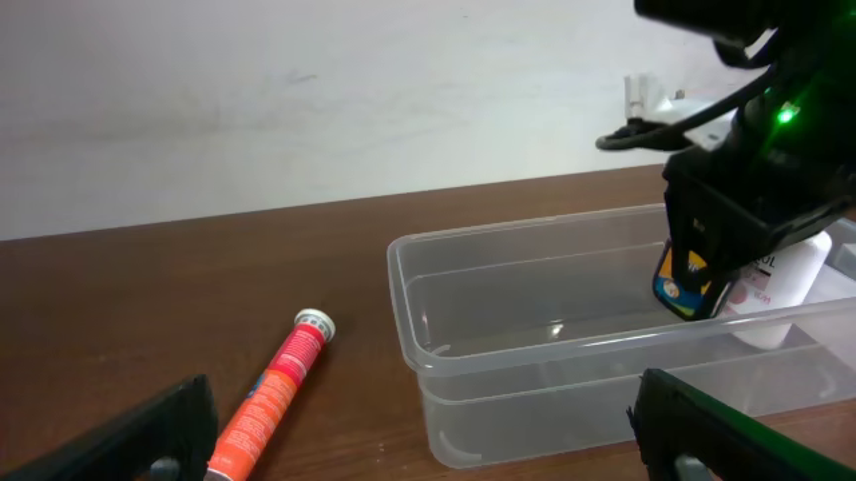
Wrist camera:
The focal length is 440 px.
Would a right-to-left scan of this photo reach the orange tube before the white bottle @ (777,279)? no
Sliding the camera sideways to centre the white bottle @ (777,279), which way should it move, right or left? right
After mirroring the image left-to-right, which would appear higher, the orange tube or the white bottle @ (777,279)? the white bottle
